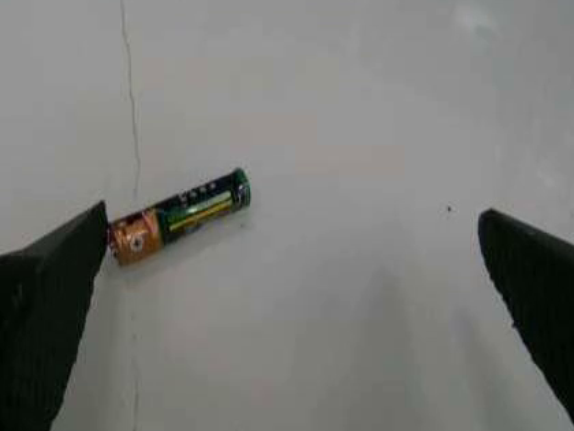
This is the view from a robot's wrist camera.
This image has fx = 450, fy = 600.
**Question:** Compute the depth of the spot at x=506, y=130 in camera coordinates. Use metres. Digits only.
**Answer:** 0.196

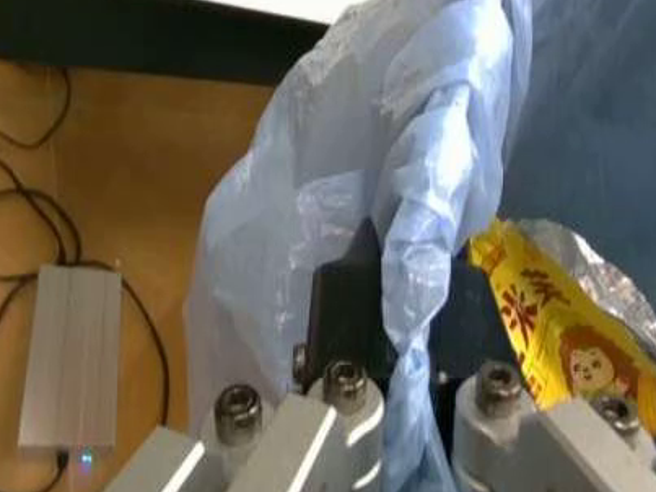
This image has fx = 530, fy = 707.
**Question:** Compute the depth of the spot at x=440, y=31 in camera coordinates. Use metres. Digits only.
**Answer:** 0.101

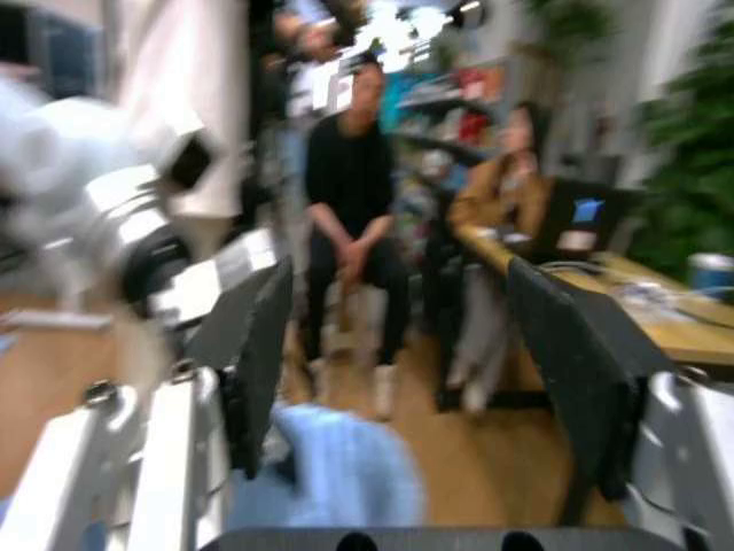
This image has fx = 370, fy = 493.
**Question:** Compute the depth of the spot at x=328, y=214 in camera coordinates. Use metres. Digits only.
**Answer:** 1.795

